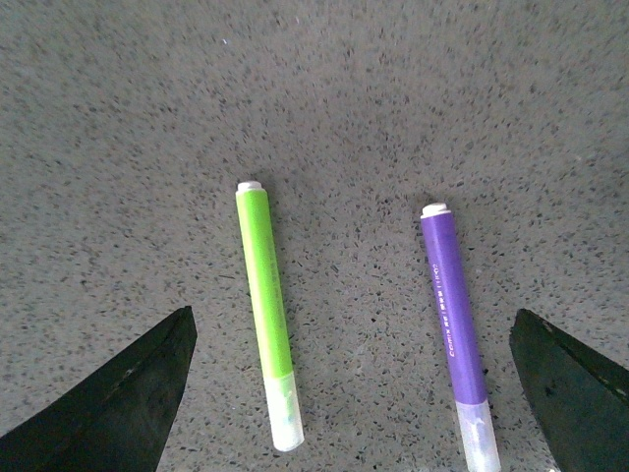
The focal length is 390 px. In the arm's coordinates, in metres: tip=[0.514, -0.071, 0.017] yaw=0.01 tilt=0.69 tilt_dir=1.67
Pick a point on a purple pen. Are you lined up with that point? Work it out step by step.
Purple pen: at (437, 221)
Going straight down, the gripper lands at: (343, 315)
Offset right in the image ≈ 0.044 m
Offset up in the image ≈ 0.046 m
Image right, in the arm's axes = (cos(yaw), sin(yaw)) = (cos(0.01), sin(0.01)) = (1.000, 0.010)
Image up, in the arm's axes = (-sin(yaw), cos(yaw)) = (-0.010, 1.000)
Move = offset right · image right + offset up · image up = 0.044 · (1.000, 0.010) + 0.046 · (-0.010, 1.000) = (0.044, 0.046) m
New position = tip + move = (0.514, -0.071) + (0.044, 0.046) = (0.558, -0.025) m
Length of the move = √(0.044² + 0.046²) = 0.064 m
Lined up (within 0.02 m)? 0.064 ≥ 0.02, so no
